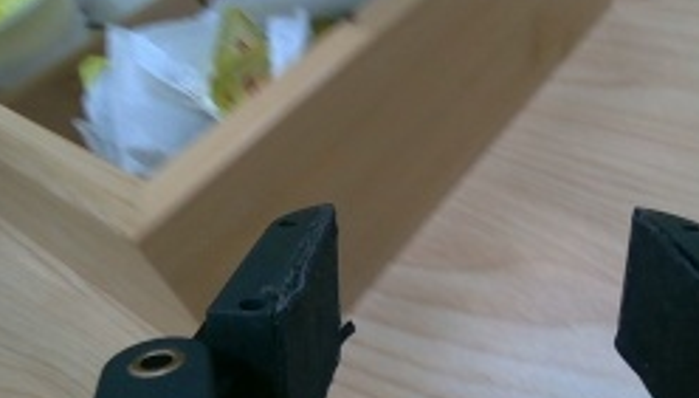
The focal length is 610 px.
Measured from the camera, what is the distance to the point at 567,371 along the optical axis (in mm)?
158

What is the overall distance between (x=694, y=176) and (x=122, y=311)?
196mm

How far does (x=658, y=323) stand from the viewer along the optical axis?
0.270 ft

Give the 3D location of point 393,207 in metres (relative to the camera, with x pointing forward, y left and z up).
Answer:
(0.189, -0.014, -0.003)

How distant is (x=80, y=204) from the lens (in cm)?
13.9

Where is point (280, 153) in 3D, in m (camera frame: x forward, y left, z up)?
(0.145, 0.015, 0.010)

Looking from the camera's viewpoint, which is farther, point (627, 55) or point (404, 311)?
point (627, 55)

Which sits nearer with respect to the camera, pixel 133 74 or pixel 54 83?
pixel 133 74

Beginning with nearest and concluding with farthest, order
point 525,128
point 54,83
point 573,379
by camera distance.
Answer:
point 573,379
point 54,83
point 525,128

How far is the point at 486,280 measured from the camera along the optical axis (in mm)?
185

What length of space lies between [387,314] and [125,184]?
0.086 m

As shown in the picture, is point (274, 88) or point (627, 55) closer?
point (274, 88)

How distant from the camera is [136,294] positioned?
172 millimetres

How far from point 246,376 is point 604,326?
12.9 cm

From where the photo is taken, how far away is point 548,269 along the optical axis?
0.597ft

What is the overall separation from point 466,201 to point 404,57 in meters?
0.062

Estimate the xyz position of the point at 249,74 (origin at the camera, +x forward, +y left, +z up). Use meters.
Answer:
(0.168, 0.025, 0.032)

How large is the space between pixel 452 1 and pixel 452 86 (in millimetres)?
26

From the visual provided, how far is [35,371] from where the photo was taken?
0.672ft

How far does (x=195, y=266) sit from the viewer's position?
138 mm

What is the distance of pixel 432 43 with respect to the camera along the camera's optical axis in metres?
0.176

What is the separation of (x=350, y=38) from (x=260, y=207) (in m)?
0.048

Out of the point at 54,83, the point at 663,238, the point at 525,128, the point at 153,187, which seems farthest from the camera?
the point at 525,128
